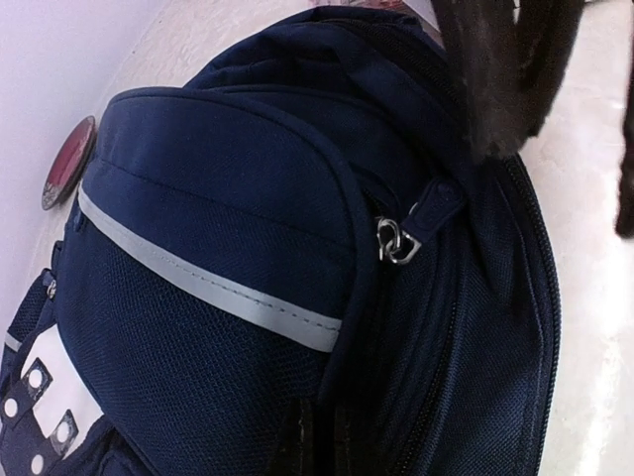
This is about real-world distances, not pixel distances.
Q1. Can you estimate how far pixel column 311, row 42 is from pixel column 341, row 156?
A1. 71 millimetres

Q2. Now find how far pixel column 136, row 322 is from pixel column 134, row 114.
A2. 88 millimetres

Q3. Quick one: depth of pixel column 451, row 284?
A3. 114 millimetres

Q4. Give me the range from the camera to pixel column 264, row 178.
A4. 104 millimetres

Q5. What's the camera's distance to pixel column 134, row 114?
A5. 132 millimetres

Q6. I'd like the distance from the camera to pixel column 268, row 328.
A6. 98 millimetres

